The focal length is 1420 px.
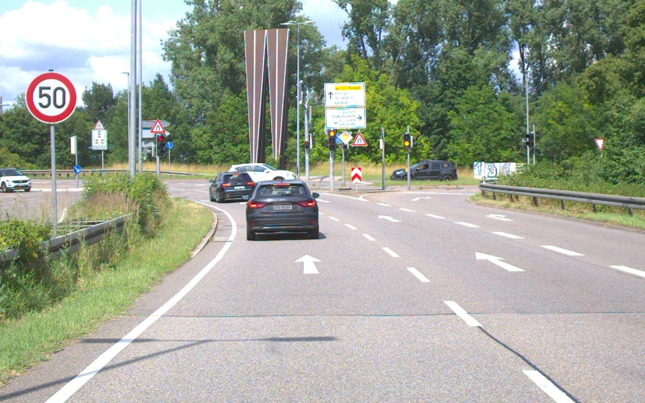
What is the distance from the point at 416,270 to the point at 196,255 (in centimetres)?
506

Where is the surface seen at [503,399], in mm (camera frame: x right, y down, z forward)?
(1260, 1364, 9865)

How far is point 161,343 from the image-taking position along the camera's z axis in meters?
13.2

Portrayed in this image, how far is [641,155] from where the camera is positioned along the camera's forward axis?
50.2m

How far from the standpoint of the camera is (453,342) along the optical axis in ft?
43.3

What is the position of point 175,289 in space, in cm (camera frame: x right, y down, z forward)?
(-200, 119, 1931)

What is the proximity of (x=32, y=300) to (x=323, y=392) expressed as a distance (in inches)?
228

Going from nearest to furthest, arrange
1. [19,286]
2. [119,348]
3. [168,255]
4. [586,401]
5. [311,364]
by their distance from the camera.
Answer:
[586,401]
[311,364]
[119,348]
[19,286]
[168,255]

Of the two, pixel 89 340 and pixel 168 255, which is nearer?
pixel 89 340

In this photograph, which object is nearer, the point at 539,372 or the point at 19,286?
the point at 539,372

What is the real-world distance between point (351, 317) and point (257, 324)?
1.22 metres

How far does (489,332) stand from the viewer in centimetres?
1418

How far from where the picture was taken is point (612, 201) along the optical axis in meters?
41.2

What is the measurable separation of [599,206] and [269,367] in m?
35.3

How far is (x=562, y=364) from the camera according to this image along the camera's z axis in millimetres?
11696

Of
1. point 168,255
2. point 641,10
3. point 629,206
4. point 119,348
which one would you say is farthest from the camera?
point 641,10

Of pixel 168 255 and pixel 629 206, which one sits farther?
pixel 629 206

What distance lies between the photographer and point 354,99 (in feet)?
254

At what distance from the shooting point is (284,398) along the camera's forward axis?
9.85 metres

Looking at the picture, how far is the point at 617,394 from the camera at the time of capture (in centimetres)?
1013

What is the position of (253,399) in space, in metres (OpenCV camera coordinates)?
(-0.47, 1.36, 9.81)

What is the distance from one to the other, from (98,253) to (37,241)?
4.41 meters

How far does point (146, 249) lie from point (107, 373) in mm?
15292
